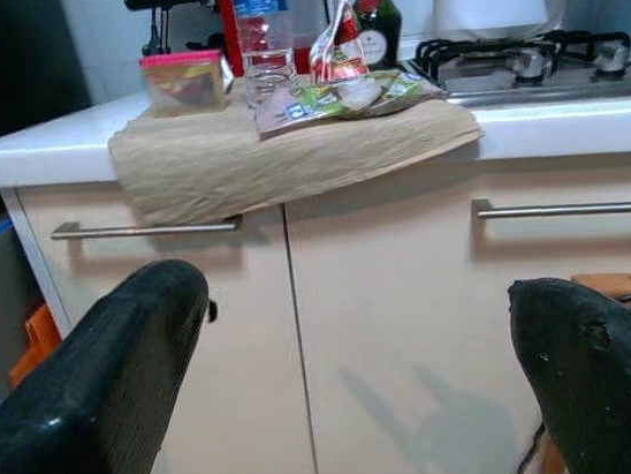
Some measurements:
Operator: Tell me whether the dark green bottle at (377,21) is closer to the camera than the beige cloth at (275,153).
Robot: No
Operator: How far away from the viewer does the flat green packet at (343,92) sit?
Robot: Its depth is about 43.0cm.
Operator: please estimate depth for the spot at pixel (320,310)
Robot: 49.1cm from the camera.
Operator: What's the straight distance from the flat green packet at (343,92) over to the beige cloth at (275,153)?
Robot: roughly 9.3cm
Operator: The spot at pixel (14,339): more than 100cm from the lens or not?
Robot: No
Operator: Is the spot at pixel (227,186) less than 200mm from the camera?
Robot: No
